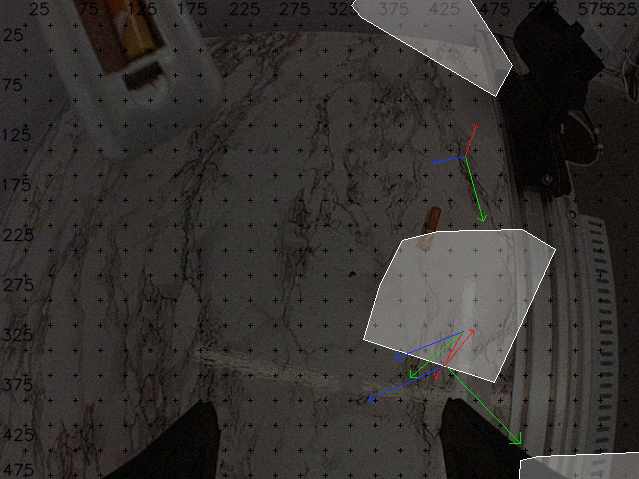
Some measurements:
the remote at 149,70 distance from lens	8.6 cm
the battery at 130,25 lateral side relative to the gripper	Left
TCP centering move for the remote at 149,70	Left 5.6 cm, then up 10.2 cm
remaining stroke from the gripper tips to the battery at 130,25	3.8 cm
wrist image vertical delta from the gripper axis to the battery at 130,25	Up 11.9 cm
